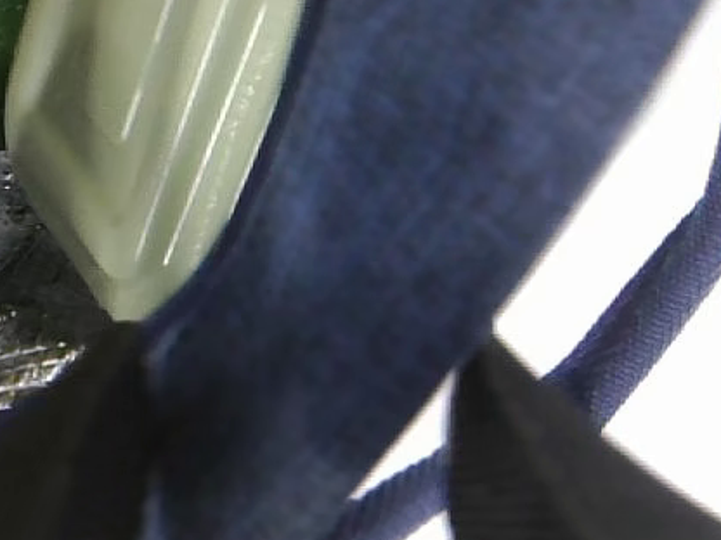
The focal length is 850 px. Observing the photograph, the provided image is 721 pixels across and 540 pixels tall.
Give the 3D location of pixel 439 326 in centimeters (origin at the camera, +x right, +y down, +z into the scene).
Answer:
(1.0, 0.7, 11.3)

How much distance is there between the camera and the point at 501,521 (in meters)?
0.083

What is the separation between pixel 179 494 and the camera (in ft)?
0.380

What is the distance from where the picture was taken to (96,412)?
0.091 m

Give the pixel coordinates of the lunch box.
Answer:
[177, 45]

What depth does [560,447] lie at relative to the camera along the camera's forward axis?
0.088 meters

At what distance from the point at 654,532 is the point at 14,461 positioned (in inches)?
2.28

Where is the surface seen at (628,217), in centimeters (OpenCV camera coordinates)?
(6.9, -1.4, 22.7)

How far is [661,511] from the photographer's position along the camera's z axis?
0.257ft

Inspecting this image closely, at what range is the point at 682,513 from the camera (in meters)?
0.079

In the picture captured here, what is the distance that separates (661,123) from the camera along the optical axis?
0.213 m

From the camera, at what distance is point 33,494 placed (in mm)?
77

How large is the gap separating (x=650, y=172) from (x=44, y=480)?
0.180 m
